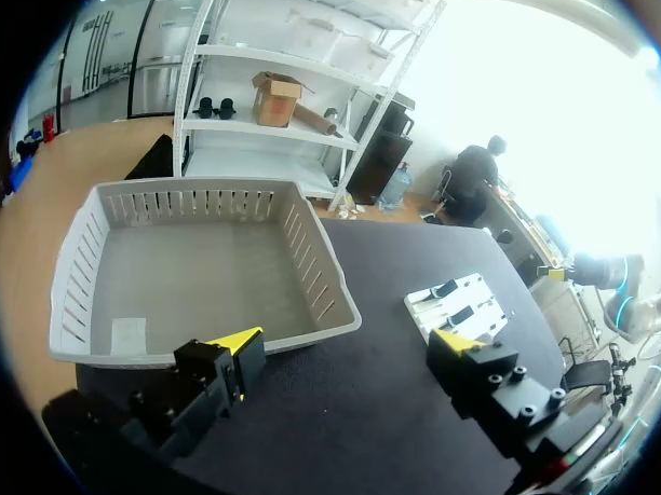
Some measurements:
how far is pixel (x=376, y=62) from pixel (x=234, y=369) in real life
Answer:
1.39 metres
how far is pixel (x=229, y=395) from pixel (x=202, y=305) in real life
Answer:
0.21 metres
how far is pixel (x=416, y=216) from pixel (x=383, y=282) in real life
Answer:
2.09 metres
Could you check which is nearer to the camera, pixel (x=202, y=305) or pixel (x=416, y=216)?
Answer:
pixel (x=202, y=305)
depth from camera for pixel (x=229, y=395)
Answer:
0.07 metres
depth of pixel (x=376, y=62)
Answer:
0.92 metres
